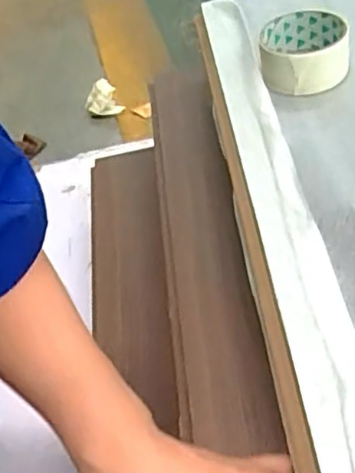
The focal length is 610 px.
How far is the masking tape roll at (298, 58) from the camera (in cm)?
56.1
